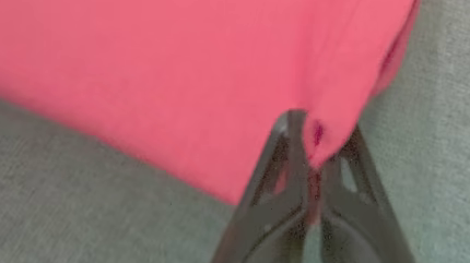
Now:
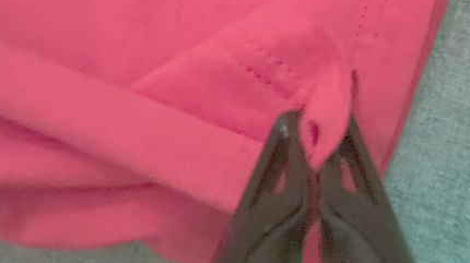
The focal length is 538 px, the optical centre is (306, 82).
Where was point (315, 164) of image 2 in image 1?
on the gripper
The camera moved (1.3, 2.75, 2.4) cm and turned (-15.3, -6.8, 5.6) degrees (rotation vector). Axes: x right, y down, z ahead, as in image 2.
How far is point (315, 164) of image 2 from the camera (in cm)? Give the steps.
In image 1: it moves with the camera, so can't triangulate
Depth by eye ~ 8.9 cm
